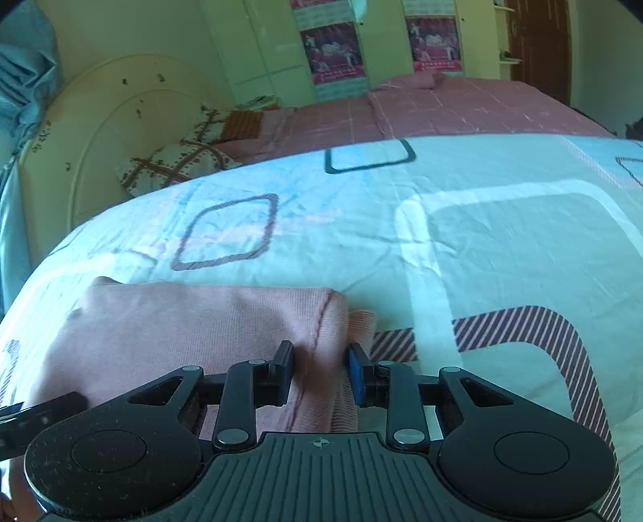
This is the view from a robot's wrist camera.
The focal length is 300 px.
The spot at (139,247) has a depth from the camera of 0.305 m.
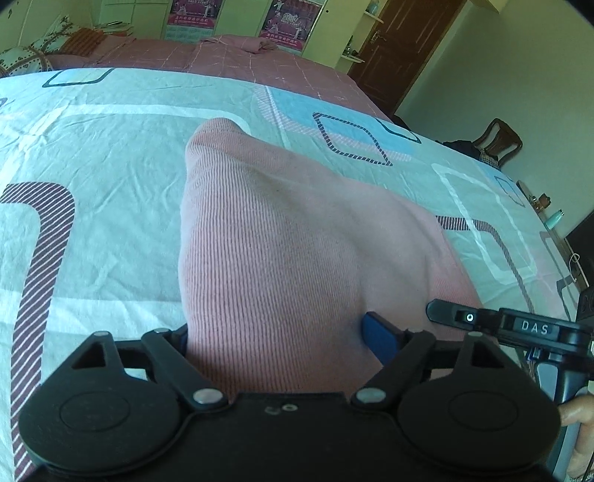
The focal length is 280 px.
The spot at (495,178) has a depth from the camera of 0.573 m.
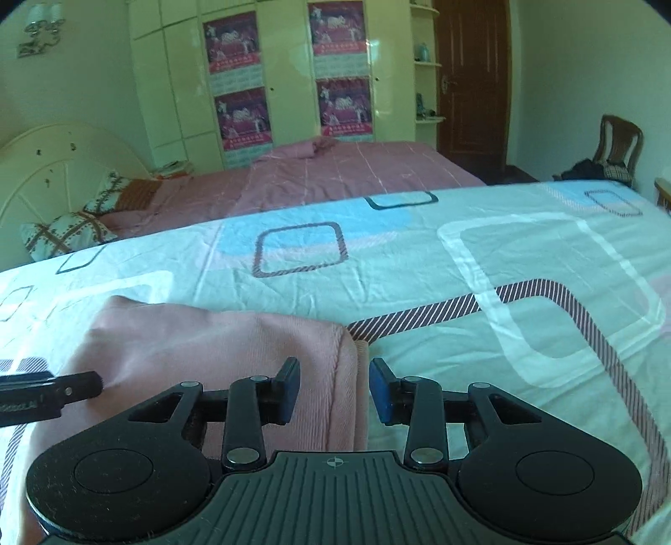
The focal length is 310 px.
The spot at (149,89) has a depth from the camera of 1.682 m.
